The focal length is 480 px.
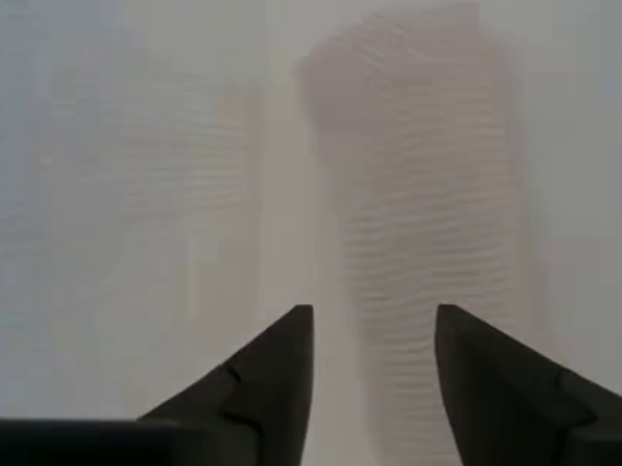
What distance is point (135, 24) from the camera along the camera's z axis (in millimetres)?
160

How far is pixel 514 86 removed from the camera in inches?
6.30

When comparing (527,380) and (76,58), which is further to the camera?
(76,58)

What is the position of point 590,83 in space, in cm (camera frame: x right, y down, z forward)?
(8.9, -4.7, 15.2)

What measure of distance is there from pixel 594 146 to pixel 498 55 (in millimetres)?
43

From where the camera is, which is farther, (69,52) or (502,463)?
(69,52)

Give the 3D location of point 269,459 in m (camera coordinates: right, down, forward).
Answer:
(-0.006, 0.034, 0.071)

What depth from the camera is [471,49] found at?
15.3 cm

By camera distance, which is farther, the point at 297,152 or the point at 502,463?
the point at 297,152

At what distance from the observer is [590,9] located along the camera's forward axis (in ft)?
0.490

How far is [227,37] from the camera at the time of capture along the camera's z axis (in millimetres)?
150

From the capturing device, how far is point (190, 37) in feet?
0.500

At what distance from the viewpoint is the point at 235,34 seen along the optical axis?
0.150m

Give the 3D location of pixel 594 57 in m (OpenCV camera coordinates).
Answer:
(0.089, -0.055, 0.150)

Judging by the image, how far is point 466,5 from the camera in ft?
0.495

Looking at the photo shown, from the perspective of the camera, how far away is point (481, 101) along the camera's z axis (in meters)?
0.159

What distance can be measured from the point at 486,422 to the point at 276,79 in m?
0.118

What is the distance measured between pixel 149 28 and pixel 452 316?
132mm

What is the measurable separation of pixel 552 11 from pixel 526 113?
0.032 meters

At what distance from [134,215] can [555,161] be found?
0.147 m

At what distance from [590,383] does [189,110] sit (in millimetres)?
134
